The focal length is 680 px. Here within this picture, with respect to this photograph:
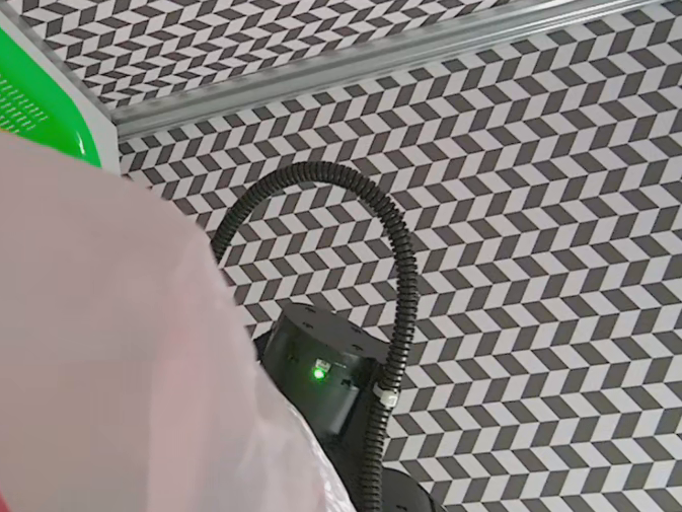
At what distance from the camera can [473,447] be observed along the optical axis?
825 mm

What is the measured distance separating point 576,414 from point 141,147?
596 millimetres

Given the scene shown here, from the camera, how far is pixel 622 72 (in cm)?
88.8

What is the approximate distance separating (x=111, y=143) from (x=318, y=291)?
12.71 inches

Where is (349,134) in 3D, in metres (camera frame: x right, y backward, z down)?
(0.003, -0.895, -0.141)

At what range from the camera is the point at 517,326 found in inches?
33.29

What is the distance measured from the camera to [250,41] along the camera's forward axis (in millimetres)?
816

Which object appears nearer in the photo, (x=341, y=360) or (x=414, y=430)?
(x=341, y=360)

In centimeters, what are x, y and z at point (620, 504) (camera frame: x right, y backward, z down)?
(27.5, -80.9, 24.3)

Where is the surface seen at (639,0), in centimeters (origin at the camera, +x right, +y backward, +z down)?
(31.4, -89.0, -26.8)

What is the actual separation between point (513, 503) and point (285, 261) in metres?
0.353

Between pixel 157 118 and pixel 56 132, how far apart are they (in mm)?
428

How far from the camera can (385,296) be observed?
2.813ft

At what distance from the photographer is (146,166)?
0.905 m

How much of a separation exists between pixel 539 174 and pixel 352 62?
246 millimetres

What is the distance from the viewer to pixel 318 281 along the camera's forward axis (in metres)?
0.867

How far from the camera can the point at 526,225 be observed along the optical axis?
0.864 meters

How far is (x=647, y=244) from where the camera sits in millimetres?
854

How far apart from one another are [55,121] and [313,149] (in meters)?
0.457
